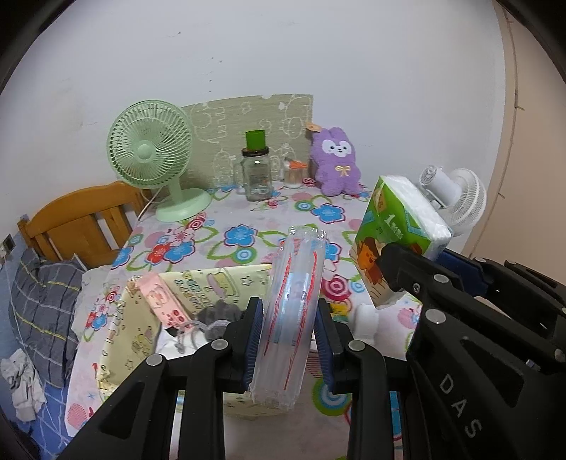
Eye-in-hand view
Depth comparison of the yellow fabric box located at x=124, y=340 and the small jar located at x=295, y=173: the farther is the small jar.
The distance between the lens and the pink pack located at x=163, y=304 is 9.3 inches.
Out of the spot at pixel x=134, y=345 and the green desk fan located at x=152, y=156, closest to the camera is the spot at pixel x=134, y=345.
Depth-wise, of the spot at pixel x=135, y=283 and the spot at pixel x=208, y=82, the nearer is the spot at pixel x=135, y=283.
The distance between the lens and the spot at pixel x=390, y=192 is 4.3 inches.
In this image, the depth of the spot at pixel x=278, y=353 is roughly 3.8 inches.
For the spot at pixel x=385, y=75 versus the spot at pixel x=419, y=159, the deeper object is the spot at pixel x=419, y=159.
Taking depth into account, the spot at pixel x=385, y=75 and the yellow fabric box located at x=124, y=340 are 36.2 inches apart.
